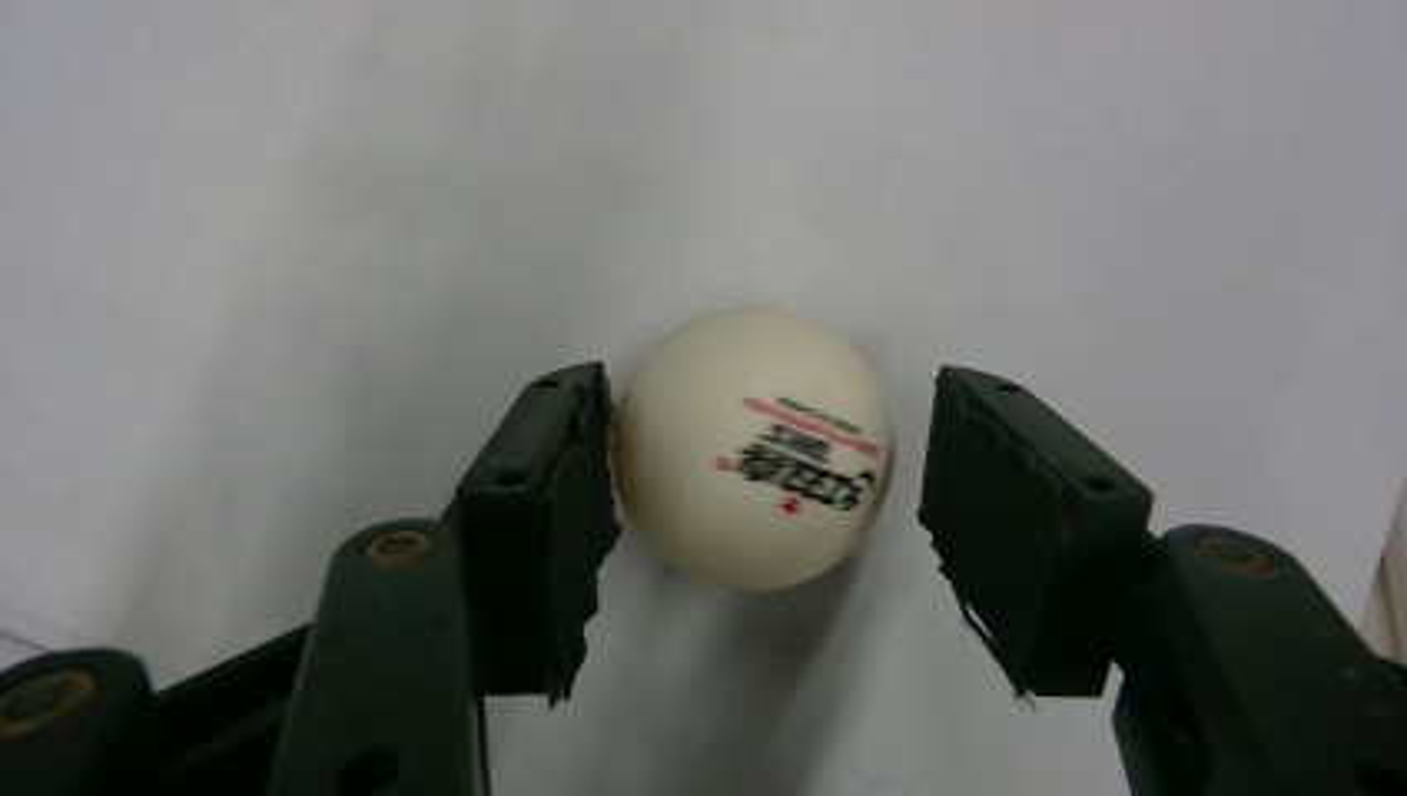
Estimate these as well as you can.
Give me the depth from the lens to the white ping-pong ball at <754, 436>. Roughly 0.088 m
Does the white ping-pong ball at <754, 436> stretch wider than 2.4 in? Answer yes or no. No
